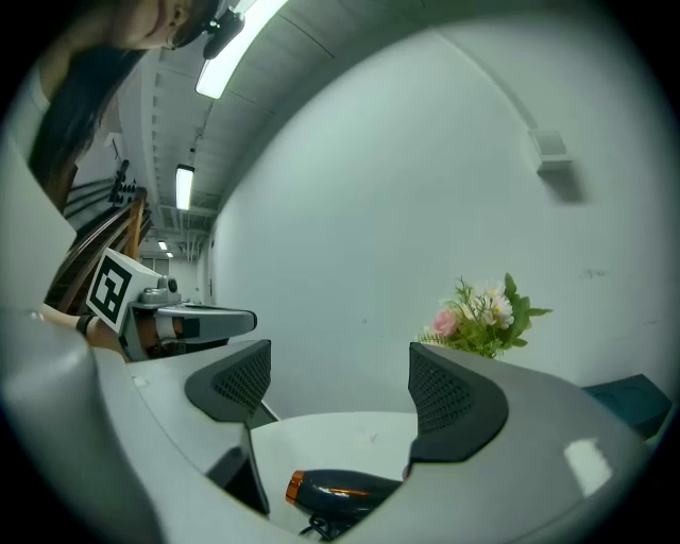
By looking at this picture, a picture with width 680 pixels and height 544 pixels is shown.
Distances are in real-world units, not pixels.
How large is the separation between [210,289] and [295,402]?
2.86 m

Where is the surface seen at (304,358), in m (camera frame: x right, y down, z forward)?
(-0.160, 0.397, 0.627)

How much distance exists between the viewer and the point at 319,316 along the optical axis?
0.57 metres

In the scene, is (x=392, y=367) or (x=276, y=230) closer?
(x=392, y=367)

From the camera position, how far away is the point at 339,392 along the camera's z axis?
0.49m

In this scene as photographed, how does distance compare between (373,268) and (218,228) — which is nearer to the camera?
(373,268)

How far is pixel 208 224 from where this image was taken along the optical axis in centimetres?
302.8

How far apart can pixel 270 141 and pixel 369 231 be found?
1.24 m

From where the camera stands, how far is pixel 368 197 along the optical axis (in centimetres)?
45.5

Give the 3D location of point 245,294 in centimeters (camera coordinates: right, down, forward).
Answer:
(-73.2, 21.5, 111.2)

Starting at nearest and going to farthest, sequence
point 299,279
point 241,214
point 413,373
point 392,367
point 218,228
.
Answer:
point 413,373 → point 392,367 → point 299,279 → point 241,214 → point 218,228

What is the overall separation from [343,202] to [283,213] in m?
0.41

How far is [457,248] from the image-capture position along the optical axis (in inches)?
11.88

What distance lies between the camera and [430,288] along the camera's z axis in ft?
1.11

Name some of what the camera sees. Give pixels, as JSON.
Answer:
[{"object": "hair dryer", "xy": [337, 492]}]

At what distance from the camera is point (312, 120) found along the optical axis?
2.196ft

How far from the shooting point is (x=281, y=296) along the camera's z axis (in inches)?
29.67

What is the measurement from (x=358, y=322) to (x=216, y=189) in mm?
2980
